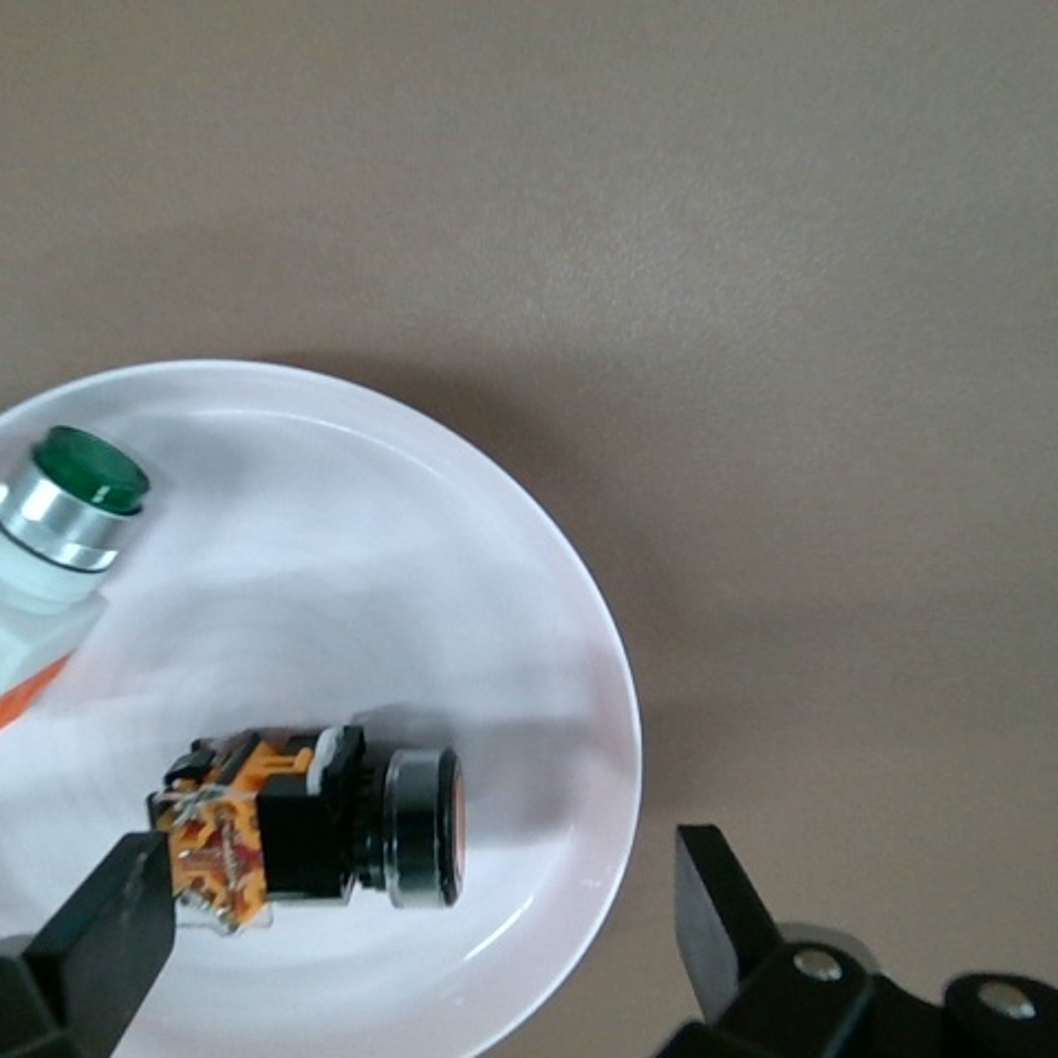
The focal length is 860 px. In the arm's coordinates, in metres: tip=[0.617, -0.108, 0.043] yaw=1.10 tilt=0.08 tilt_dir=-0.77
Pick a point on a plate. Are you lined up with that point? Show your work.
Plate: pixel (333, 563)
Where the gripper would land: (431, 779)
Gap right in the picture ≈ -0.023 m
Gap up in the picture ≈ 0.045 m
Picture right, in the arm's axes = (cos(yaw), sin(yaw)) = (cos(1.10), sin(1.10)) = (0.454, 0.891)
Picture up, in the arm's axes = (-sin(yaw), cos(yaw)) = (-0.891, 0.454)
Move = gap right × picture right + gap up × picture up = -0.023 × (0.454, 0.891) + 0.045 × (-0.891, 0.454) = (-0.051, 0.000) m
New position = tip + move = (0.617, -0.108) + (-0.051, 0.000) = (0.566, -0.108) m
Length of the move = √((-0.051)² + 0.000²) = 0.051 m
Lined up (within 0.02 m)? 0.051 ≥ 0.02, so no
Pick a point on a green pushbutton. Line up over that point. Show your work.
Green pushbutton: pixel (93, 472)
Where the gripper would land: (431, 779)
Gap right in the picture ≈ -0.067 m
Gap up in the picture ≈ 0.069 m
Picture right, in the arm's axes = (cos(yaw), sin(yaw)) = (cos(1.10), sin(1.10)) = (0.454, 0.891)
Picture up, in the arm's axes = (-sin(yaw), cos(yaw)) = (-0.891, 0.454)
Move = gap right × picture right + gap up × picture up = -0.067 × (0.454, 0.891) + 0.069 × (-0.891, 0.454) = (-0.092, -0.028) m
New position = tip + move = (0.617, -0.108) + (-0.092, -0.028) = (0.525, -0.136) m
Length of the move = √((-0.092)² + (-0.028)²) = 0.096 m
Lined up before moving (within 0.02 m)? 0.096 ≥ 0.02, so no
